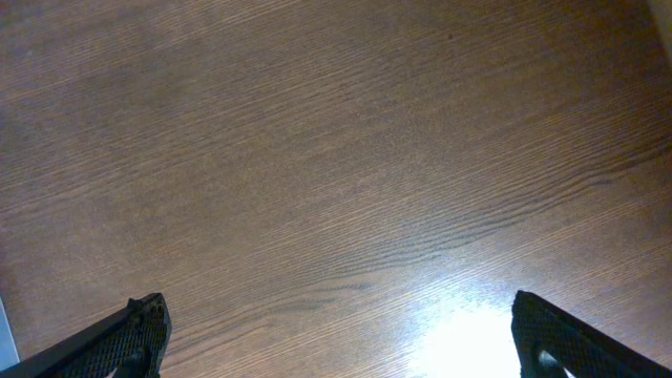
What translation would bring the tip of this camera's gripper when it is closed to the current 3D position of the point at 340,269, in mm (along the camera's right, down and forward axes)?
(7, 42, 226)

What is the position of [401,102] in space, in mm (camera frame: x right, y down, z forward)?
(66, -82, 329)

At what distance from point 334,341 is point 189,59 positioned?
29.7cm

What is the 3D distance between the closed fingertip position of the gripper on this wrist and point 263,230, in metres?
0.231

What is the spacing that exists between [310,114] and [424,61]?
12.4 centimetres

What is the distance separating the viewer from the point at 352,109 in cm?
32.5

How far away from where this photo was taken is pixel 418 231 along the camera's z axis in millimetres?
327

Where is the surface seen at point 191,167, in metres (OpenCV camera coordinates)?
(-0.130, -0.019, 0.314)

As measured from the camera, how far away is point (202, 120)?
0.316 meters

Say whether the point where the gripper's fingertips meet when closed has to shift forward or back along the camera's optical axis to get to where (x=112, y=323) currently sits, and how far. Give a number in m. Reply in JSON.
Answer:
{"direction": "back", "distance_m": 0.018}

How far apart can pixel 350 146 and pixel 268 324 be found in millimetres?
183

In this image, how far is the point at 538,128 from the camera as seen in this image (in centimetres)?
33.8

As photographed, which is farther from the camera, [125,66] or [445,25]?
[445,25]

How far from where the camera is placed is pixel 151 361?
89mm

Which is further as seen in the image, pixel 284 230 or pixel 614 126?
pixel 614 126

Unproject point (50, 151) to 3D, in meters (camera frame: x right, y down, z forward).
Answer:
(-0.256, -0.033, 0.306)

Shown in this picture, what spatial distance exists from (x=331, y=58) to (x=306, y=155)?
97 millimetres

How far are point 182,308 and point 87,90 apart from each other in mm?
217

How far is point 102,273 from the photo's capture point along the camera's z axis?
30.6cm

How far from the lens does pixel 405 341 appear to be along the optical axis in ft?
1.061

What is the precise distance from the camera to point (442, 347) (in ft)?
1.068

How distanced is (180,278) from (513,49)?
15.40 inches

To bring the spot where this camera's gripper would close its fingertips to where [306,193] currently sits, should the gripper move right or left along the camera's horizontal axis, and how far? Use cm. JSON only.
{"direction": "left", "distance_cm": 2.5}

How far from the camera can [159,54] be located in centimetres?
31.4
